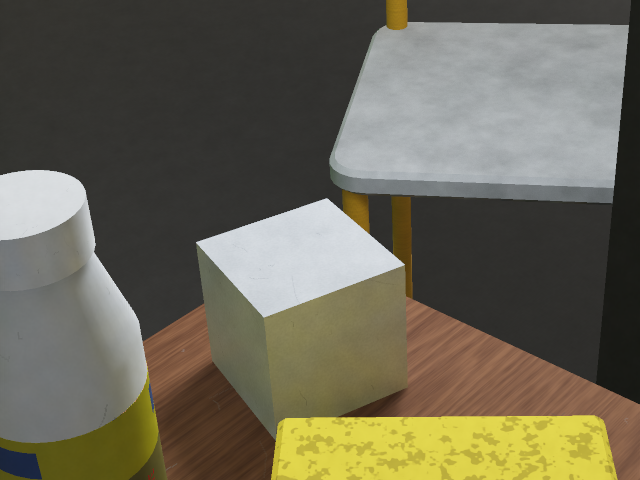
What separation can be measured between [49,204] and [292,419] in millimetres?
113

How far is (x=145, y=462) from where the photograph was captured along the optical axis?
0.928ft

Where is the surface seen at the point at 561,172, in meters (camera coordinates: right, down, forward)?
(0.249, -0.070, 1.185)

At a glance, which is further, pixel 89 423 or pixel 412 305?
pixel 412 305

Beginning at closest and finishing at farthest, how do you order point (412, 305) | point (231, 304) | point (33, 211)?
point (33, 211) < point (231, 304) < point (412, 305)

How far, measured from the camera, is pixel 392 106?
1.337 m

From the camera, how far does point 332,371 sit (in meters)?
0.365

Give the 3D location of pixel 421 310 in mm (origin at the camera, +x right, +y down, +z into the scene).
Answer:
(37, 26, 422)

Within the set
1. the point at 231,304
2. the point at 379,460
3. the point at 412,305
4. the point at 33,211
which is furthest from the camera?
the point at 412,305

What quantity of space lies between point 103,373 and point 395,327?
0.132 metres

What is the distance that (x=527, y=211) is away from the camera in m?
1.996

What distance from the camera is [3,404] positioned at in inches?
10.14

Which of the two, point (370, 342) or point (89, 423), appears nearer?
point (89, 423)

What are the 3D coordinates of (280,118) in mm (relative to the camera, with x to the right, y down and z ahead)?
(-81, -249, 2354)

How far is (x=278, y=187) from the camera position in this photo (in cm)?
211.7

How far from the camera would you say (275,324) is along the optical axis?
34.4cm

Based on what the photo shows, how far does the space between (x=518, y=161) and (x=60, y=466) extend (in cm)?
99.0

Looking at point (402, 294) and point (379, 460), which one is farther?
point (402, 294)

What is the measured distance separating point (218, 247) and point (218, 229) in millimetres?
1638

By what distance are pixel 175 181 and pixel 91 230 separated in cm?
191.6

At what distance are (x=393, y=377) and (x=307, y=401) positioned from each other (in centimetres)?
3.2

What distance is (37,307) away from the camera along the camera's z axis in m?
0.251

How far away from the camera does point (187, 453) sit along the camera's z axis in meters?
0.365
